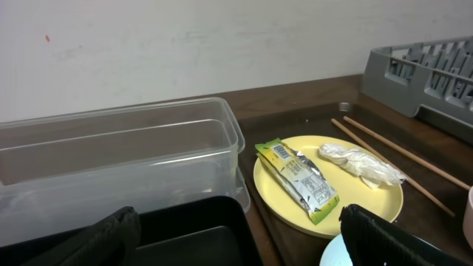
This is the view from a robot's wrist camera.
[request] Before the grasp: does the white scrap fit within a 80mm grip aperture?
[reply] Yes.
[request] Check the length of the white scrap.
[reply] 107mm.
